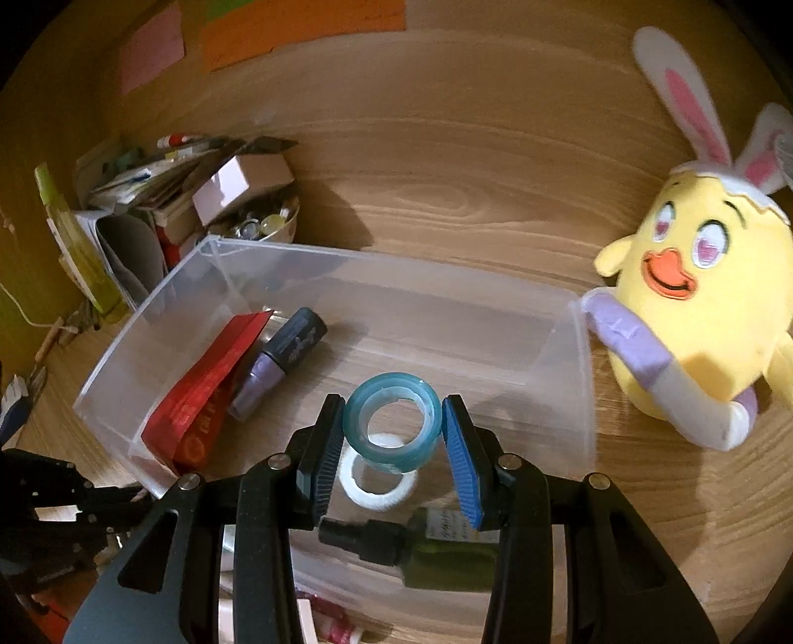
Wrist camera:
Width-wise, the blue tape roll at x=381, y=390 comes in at 3.9 cm.
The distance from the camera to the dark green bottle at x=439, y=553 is 9.8 cm.
